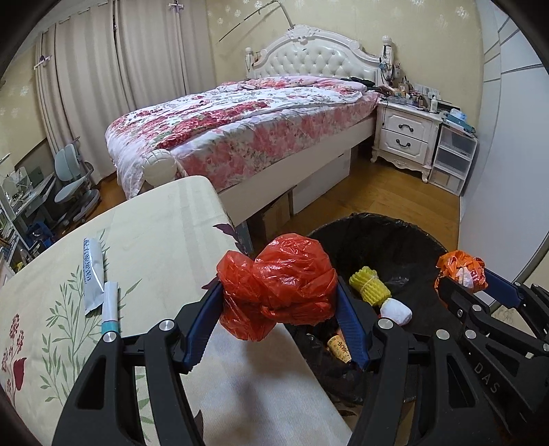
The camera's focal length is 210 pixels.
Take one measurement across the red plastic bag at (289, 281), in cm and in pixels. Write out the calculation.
Actual size ≈ 5.9 cm
Opposite edges: (224, 301), (334, 269)
Size in the image = √((334 - 224)² + (301 - 269)²) = 115 px
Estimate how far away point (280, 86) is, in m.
1.432
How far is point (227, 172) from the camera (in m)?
0.662
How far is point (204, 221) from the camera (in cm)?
23.6
